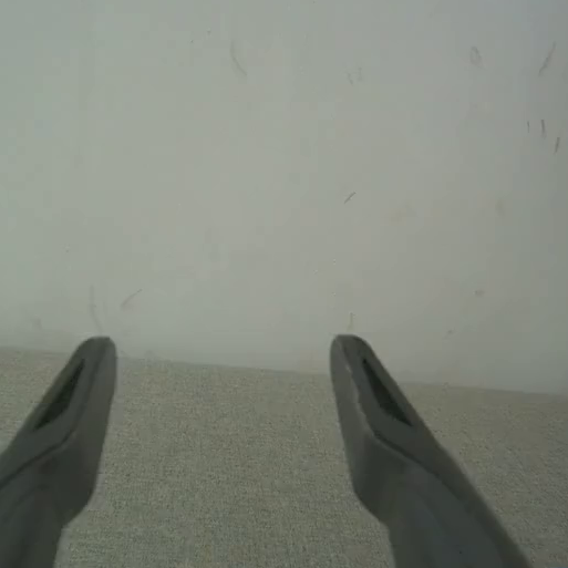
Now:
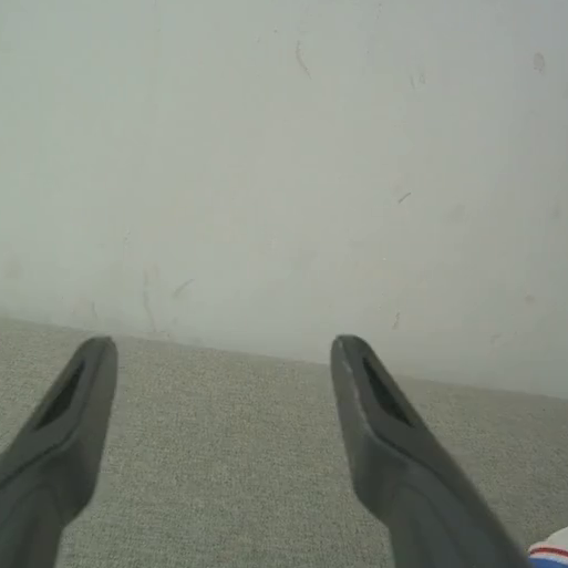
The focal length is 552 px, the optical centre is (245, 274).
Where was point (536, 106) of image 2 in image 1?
[475, 101]
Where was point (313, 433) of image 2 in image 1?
[261, 445]
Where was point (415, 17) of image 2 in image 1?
[351, 15]
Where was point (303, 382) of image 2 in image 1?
[254, 392]
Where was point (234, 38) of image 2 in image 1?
[168, 41]
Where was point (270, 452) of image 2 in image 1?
[215, 469]
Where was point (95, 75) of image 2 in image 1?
[26, 84]
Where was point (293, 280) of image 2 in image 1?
[245, 286]
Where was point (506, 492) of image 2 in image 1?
hidden
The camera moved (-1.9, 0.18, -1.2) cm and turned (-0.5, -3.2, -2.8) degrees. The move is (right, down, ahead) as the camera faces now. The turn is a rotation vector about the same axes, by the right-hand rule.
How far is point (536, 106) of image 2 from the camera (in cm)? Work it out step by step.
Same point in image 1: (475, 101)
Lens distortion: small
Corrected for the turn = (475, 101) rotated by (0.5, 3.2, 2.8) degrees = (521, 104)
Shift in x = 521 − 536 = -15 px
Pixels from centre = 521 − 245 = 276 px
Depth = (focal length × move right − pixels from centre × move ahead) ÷ shift = (552 × (-1.9) − 276 × (-1.2)) ÷ (-15) = (-1048.8 − (-331.2)) ÷ (-15) = -717.6 ÷ (-15) = 47.8 cm
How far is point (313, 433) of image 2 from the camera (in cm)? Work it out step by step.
Same point in image 1: (261, 445)
Lens distortion: small
Corrected for the turn = (261, 445) rotated by (0.5, 3.2, 2.8) degrees = (284, 442)
Shift in x = 284 − 313 = -29 px
Pixels from centre = 284 − 245 = 39 px
Depth = (focal length × move right − pixels from centre × move ahead) ÷ shift = (552 × (-1.9) − 39 × (-1.2)) ÷ (-29) = (-1048.8 − (-46.8)) ÷ (-29) = -1002 ÷ (-29) = 34.6 cm
